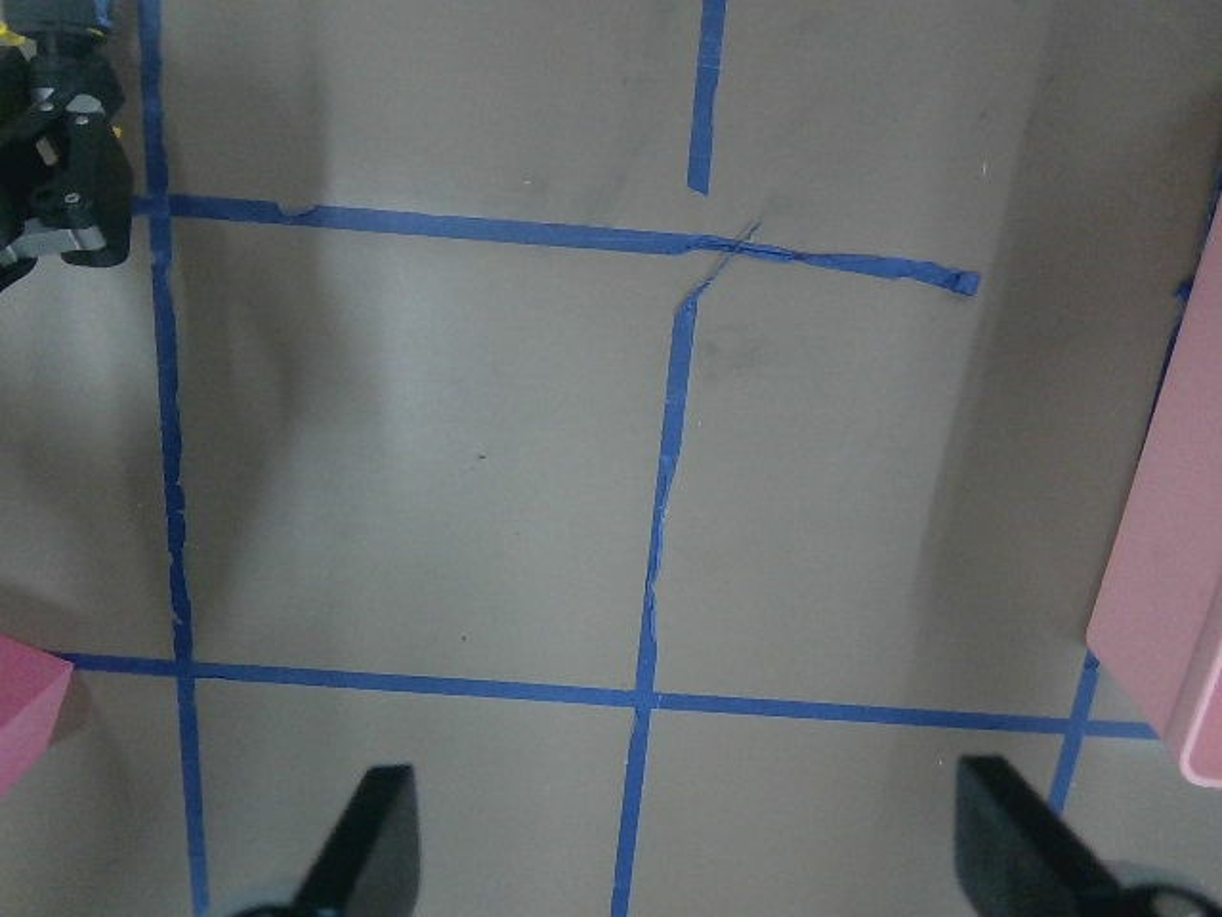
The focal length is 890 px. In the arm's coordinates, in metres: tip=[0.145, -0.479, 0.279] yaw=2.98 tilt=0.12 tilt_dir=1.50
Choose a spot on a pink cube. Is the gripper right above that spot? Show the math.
Pink cube: pixel (35, 677)
Spot straight below the gripper: (636, 453)
Gap right in the image: about -0.304 m
Gap up in the image: about -0.102 m
Image right, in the arm's axes = (cos(yaw), sin(yaw)) = (cos(2.98), sin(2.98)) = (-0.987, 0.161)
Image up, in the arm's axes = (-sin(yaw), cos(yaw)) = (-0.161, -0.987)
Move = gap right * image right + gap up * image up = -0.304 * (-0.987, 0.161) + (-0.102) * (-0.161, -0.987) = (0.316, 0.052) m
Target = tip + move = (0.145, -0.479) + (0.316, 0.052) = (0.461, -0.427) m
Length of the move = sqrt(0.316^2 + 0.052^2) = 0.320 m
Lined up (within 0.02 m)? 0.320 >= 0.02, so no
